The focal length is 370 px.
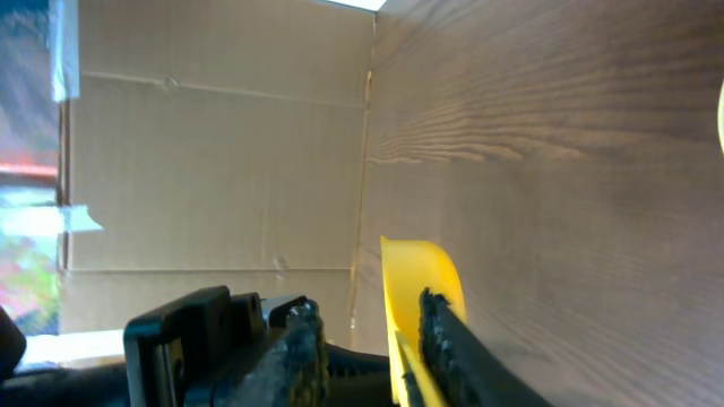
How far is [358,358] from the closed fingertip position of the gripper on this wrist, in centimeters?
7.2

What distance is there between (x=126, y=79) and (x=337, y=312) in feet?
2.168

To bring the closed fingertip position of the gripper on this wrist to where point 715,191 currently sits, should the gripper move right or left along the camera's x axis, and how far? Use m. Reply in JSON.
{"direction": "right", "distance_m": 0.213}

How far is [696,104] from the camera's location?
0.749 feet

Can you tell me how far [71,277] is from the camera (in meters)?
0.708

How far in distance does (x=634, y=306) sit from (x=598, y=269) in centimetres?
3.6

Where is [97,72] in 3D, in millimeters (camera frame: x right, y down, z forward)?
(-492, -243, 687)

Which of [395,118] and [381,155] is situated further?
[381,155]

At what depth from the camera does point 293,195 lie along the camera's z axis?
0.809 meters

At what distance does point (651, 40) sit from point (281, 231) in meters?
0.694

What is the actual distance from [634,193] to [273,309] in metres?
0.262

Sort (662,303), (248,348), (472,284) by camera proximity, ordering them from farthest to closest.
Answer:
(472,284), (662,303), (248,348)

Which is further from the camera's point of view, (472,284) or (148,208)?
(148,208)

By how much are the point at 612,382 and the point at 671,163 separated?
0.164 meters

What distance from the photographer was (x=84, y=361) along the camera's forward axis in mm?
726

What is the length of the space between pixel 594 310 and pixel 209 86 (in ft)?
2.417

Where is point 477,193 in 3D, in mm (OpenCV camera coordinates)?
(142, -9, 436)

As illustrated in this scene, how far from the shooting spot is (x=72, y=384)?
0.457 ft

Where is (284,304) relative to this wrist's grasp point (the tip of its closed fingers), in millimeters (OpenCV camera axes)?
(-44, 27, 124)

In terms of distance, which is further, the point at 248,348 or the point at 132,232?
the point at 132,232

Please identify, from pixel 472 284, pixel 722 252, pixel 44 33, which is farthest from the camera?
pixel 44 33

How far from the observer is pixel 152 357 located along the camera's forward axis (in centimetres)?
11.9

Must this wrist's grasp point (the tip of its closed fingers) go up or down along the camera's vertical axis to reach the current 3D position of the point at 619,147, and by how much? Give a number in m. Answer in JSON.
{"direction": "up", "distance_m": 0.075}

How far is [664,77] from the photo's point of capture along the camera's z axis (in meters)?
0.246

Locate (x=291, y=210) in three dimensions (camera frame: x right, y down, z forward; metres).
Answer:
(-0.148, 0.021, 0.812)

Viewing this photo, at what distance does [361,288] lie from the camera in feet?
2.707

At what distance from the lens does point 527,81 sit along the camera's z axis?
1.208ft
